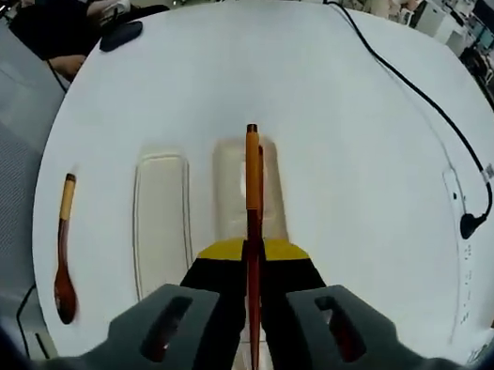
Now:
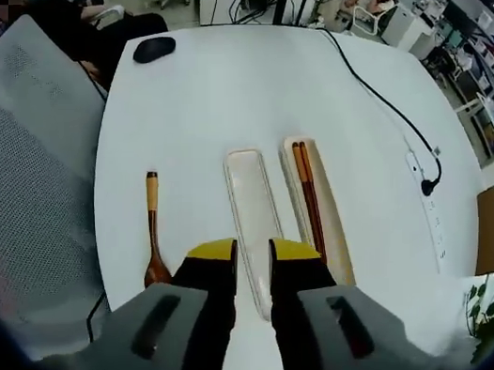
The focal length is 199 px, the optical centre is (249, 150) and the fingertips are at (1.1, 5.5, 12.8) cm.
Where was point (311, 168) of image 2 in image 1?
[264, 182]
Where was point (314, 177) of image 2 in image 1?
[265, 193]
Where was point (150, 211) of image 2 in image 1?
[61, 220]
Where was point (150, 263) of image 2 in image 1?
[57, 277]
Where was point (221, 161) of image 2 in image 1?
[135, 166]
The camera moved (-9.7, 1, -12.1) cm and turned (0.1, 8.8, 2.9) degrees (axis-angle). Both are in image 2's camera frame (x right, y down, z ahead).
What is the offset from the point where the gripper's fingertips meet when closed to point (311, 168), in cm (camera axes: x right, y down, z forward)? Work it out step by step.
Match in image 1: (264, 182)
Lens distortion: small
Without the rotation = (264, 182) rotated by (-0.1, -8.8, -2.9) degrees = (235, 182)
Parallax in x = 235 - 311 = -76 px
Pixels from centre = 235 - 249 = -14 px
Depth = (focal length * move right - pixels from centre * move ahead) / parallax = (199 * (-9.7) - (-14) * (-12.1)) / (-76) = (-1930.3 - 169.4) / (-76) = -2099.7 / (-76) = 27.6 cm
Right of the camera: about 9.0 cm
Down from the camera: about 2.6 cm
From the fingertips = (right, down, depth) - fingertips = (9.0, 2.6, 27.6) - (1.1, 5.5, 12.8) = (7.9, -2.9, 14.8) cm
If I closed now, would that point be between the fingertips? no
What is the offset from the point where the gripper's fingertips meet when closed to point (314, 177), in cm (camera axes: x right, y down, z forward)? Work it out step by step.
Match in image 1: (265, 193)
Lens distortion: small
Without the rotation = (265, 193) rotated by (-0.1, -8.8, -2.9) degrees = (237, 193)
Parallax in x = 237 - 314 = -77 px
Pixels from centre = 237 - 249 = -12 px
Depth = (focal length * move right - pixels from centre * move ahead) / parallax = (199 * (-9.7) - (-12) * (-12.1)) / (-77) = (-1930.3 - 145.2) / (-77) = -2075.5 / (-77) = 27.0 cm
Right of the camera: about 9.2 cm
Down from the camera: about 3.9 cm
From the fingertips = (right, down, depth) - fingertips = (9.2, 3.9, 27.0) - (1.1, 5.5, 12.8) = (8.1, -1.6, 14.2) cm
If I closed now, would that point be between the fingertips? no
